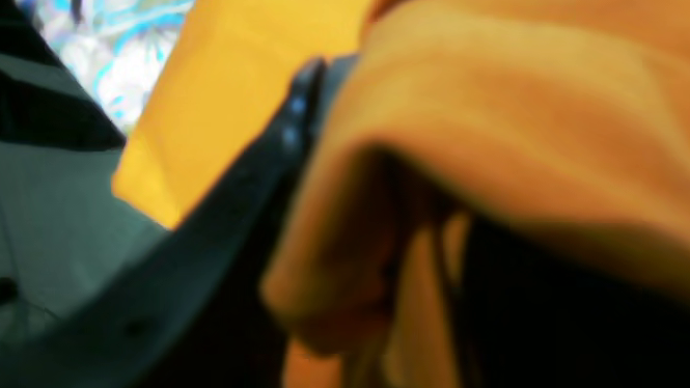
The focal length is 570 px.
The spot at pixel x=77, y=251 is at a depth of 128.0cm.
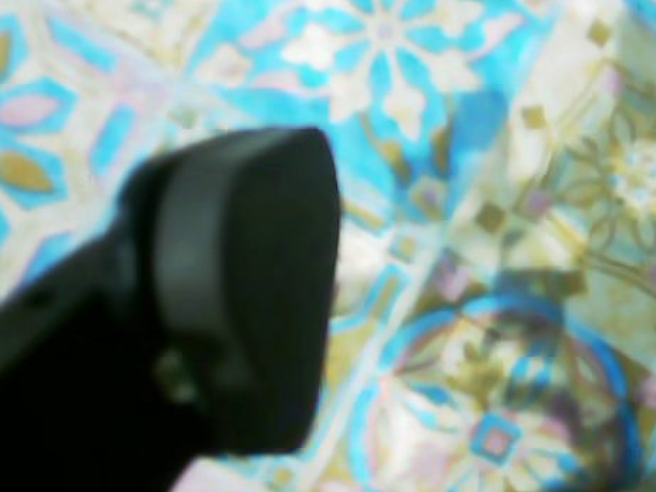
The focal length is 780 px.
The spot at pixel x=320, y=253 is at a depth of 10.0cm.
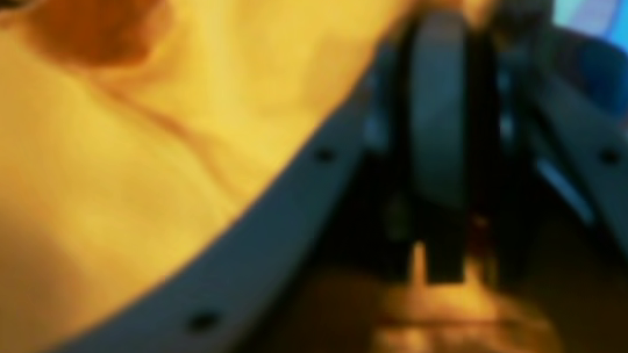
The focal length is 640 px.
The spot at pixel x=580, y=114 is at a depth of 8.3cm.
